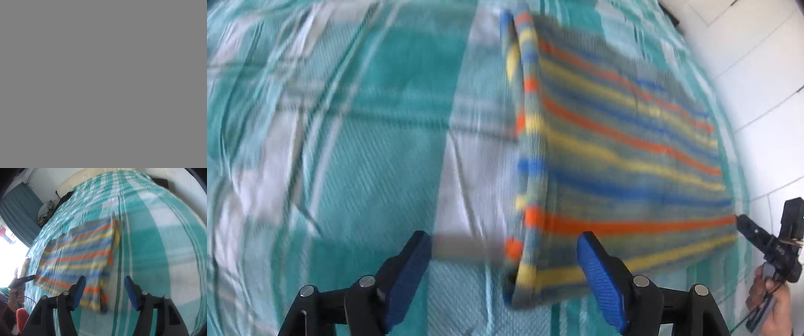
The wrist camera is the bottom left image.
closer to camera (the garment at x=77, y=256 vs the whole bed at x=155, y=245): The whole bed.
measured depth of the spot at x=159, y=242: 0.13 meters.
the spot at x=65, y=205 → the garment at x=77, y=256 length: 1.34 meters.
the spot at x=120, y=228 camera distance: 0.19 meters.
real distance the spot at x=154, y=265 to the whole bed at x=155, y=245: 0.04 meters.
the spot at x=65, y=205 distance to camera: 1.04 meters.
